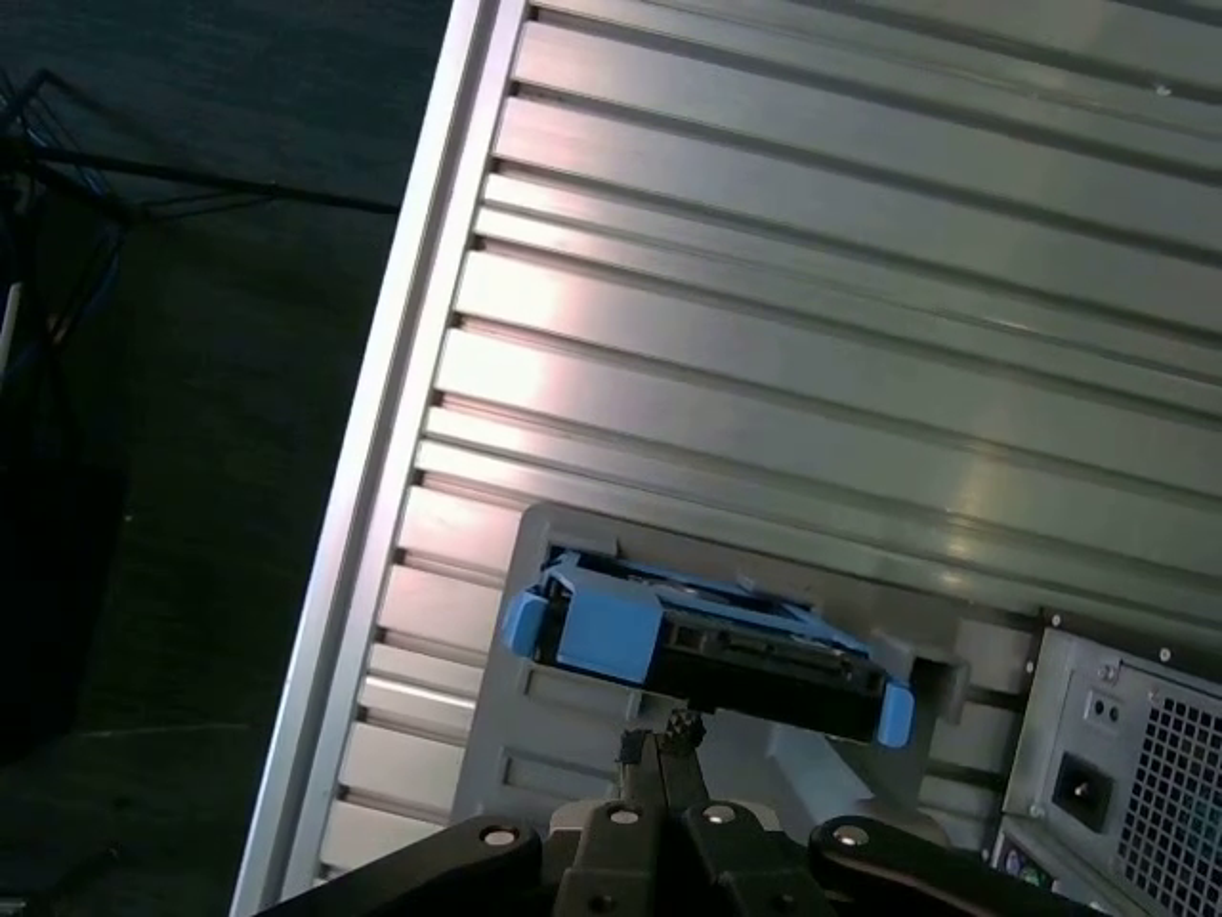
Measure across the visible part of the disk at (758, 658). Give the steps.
Actual size ≈ 11.3 cm
Opposite edges: (515, 598), (915, 697)
Size in the image = √((915 - 515)² + (697 - 598)²) = 412 px
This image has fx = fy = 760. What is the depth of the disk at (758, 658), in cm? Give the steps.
Depth = focal length · actual size / size in the image = 760 · 11.3 / 412 = 20.8 cm
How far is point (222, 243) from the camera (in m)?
1.21
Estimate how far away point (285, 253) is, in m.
1.21
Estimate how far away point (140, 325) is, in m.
1.21
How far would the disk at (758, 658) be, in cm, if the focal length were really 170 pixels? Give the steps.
Depth = focal length · actual size / size in the image = 170 · 11.3 / 412 = 4.7 cm
